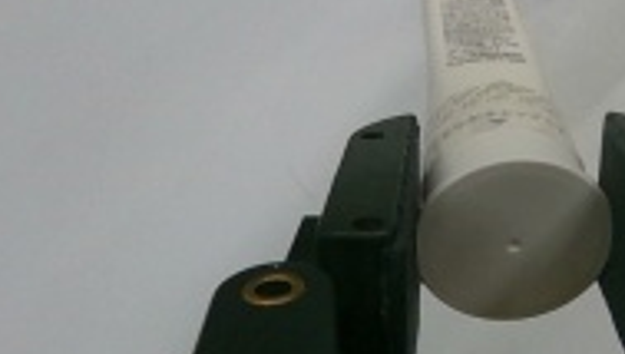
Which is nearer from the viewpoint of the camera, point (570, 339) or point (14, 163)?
point (570, 339)

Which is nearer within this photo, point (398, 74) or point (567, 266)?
point (567, 266)

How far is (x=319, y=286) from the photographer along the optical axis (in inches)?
2.91

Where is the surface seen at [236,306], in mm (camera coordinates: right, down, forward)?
(-7, 13, 72)

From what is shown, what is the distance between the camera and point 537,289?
8.6 cm

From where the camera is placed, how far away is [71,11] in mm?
318

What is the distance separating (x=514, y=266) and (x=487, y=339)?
14.3 cm

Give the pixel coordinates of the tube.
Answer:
(484, 94)

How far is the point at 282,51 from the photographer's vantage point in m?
0.288

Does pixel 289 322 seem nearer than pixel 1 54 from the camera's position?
Yes

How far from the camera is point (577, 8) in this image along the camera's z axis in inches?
10.60

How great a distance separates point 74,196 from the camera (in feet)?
0.904

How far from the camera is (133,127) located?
0.285 metres

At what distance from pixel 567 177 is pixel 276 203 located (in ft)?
0.596

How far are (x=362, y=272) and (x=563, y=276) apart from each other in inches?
1.10

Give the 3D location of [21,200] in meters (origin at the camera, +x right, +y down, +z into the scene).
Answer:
(-0.100, 0.009, 0.279)

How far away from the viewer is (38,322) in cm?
25.5
